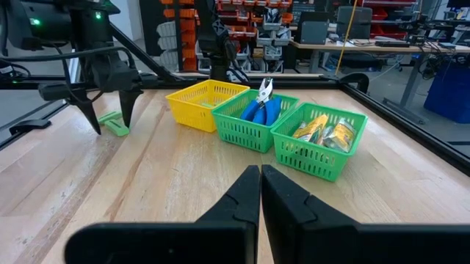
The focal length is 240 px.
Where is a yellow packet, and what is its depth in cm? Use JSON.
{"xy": [307, 133], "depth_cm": 35.2}
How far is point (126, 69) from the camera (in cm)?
36.1
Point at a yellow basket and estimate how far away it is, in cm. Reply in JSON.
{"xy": [209, 92], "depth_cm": 56.8}
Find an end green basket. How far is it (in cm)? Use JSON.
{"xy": [317, 160], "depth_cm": 32.2}
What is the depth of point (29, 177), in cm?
32.6
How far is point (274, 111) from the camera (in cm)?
43.1
